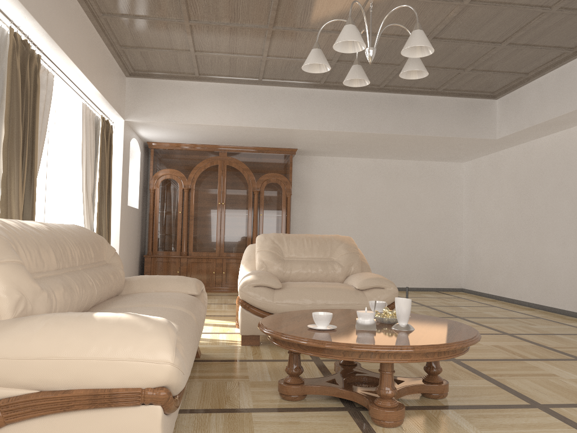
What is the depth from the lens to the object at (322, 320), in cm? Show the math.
Edges: (312, 317), (332, 317)
Physical span parallel to the image plane ≈ 10.1 cm
Span in pixels = 332 - 312 = 20 px
Focal length ≈ 500 px
Distance = focal length * physical span / span in pixels = 500 * 10.1 / 20 = 252.5 cm
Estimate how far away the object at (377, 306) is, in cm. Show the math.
Edges: (369, 305), (386, 305)
Physical span parallel to the image plane ≈ 10.7 cm
Span in pixels = 386 - 369 = 17 px
Distance = focal length * physical span / span in pixels = 500 * 10.7 / 17 = 314.7 cm
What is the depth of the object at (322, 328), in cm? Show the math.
Edges: (307, 326), (336, 328)
Physical span parallel to the image plane ≈ 14.8 cm
Span in pixels = sqrt((336 - 307)^2 + (328 - 326)^2) = 29 px
Distance = focal length * physical span / span in pixels = 500 * 14.8 / 29 = 255.2 cm
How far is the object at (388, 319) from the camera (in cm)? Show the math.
Edges: (374, 318), (398, 322)
Physical span parallel to the image plane ≈ 13.3 cm
Span in pixels = sqrt((398 - 374)^2 + (322 - 318)^2) = 24 px
Distance = focal length * physical span / span in pixels = 500 * 13.3 / 24 = 277.1 cm
